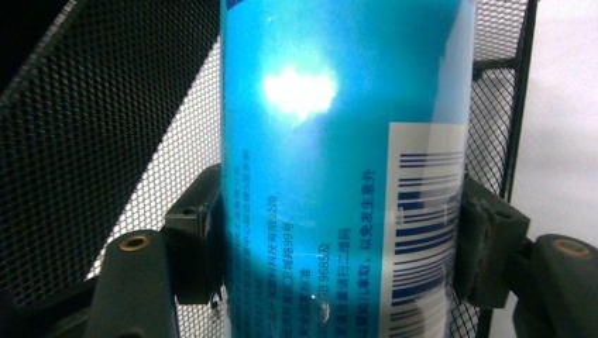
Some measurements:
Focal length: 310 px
Prompt: What is the distance between the camera and the spot at [450, 190]? Answer in m. Just the number.
Response: 0.066

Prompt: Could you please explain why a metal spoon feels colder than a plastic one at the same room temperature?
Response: Metal conducts heat away from your hand faster than plastic does.

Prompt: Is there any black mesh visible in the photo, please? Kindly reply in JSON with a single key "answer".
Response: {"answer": "yes"}

Prompt: Judge whether the point near [330, 141] lies more than 0.1 meters away from the camera. Reply YES or NO.
Response: NO

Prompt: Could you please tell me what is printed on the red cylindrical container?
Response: The container is blue, with Chinese text and a barcode.

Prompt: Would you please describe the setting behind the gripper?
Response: There is black mesh in front of a plain, whitish surface.

Prompt: Which is the more faraway one, the spot at [412, 86] or the spot at [519, 178]?
Response: spot at [519, 178]

